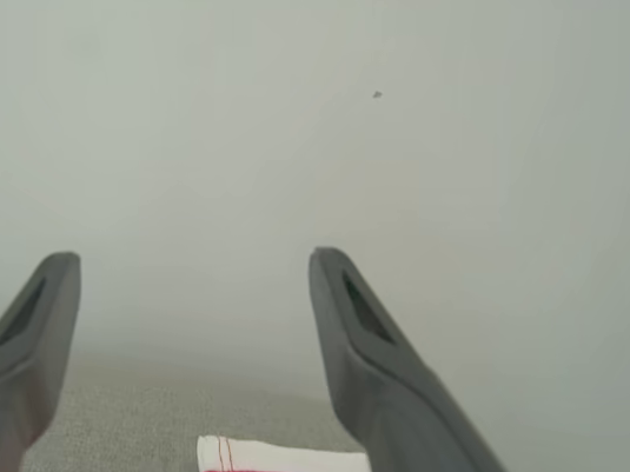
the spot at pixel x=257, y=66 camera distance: 436 millimeters
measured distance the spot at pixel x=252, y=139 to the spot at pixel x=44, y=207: 183 millimeters
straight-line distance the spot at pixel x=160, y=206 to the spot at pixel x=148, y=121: 71 millimeters
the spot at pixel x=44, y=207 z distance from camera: 453 millimeters
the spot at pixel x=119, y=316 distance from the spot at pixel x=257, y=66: 250 millimeters
